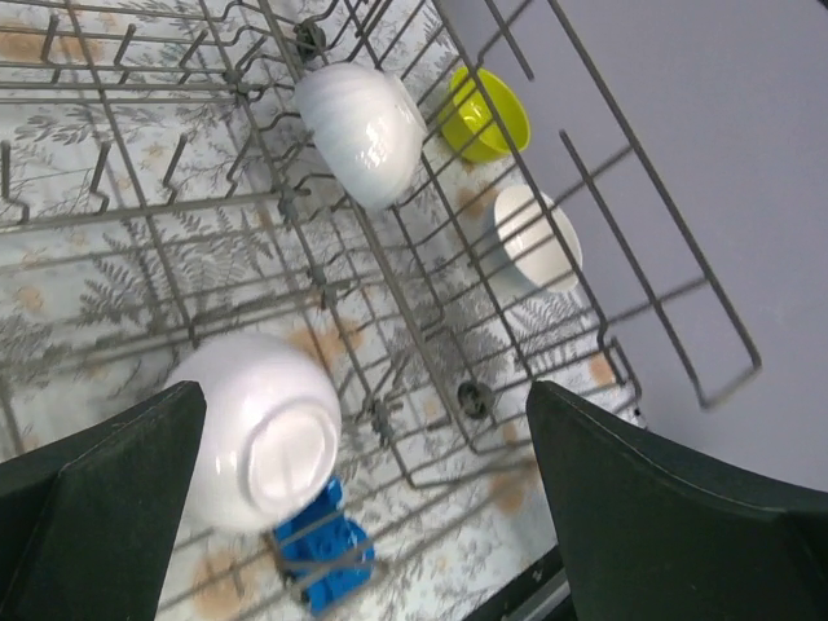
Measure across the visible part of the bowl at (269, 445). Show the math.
Real span ~ 10.1 cm
Opposite edges: (243, 335), (273, 526)
Span in the image = sqrt((273 - 243)**2 + (526 - 335)**2) = 193 px
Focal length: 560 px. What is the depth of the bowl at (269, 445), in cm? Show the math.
Depth = focal length * real span / span in the image = 560 * 10.1 / 193 = 29.3 cm
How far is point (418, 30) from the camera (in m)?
0.685
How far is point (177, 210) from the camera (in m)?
0.424
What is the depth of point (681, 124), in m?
0.602
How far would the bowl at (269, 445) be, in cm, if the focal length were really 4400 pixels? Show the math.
Depth = focal length * real span / span in the image = 4400 * 10.1 / 193 = 230.3 cm
